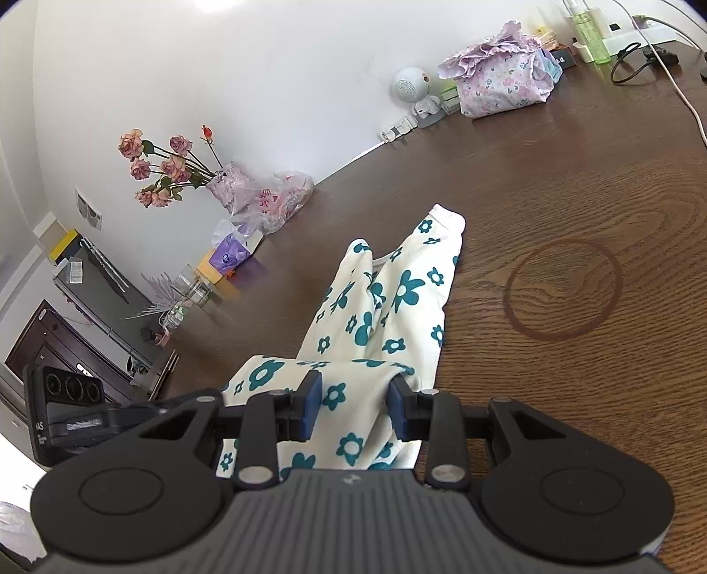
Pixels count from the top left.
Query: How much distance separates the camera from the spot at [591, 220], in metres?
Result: Looks like 0.178 metres.
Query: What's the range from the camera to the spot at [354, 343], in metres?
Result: The camera is 0.219 metres from the spot at [354, 343].
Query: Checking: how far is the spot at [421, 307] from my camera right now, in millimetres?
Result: Close to 209 millimetres.
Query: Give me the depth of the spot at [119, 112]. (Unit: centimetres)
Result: Somewhere near 96.4 centimetres.
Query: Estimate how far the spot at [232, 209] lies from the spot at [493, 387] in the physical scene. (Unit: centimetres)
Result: Around 102.2 centimetres, point to point.
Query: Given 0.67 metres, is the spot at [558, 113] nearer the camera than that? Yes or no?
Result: yes
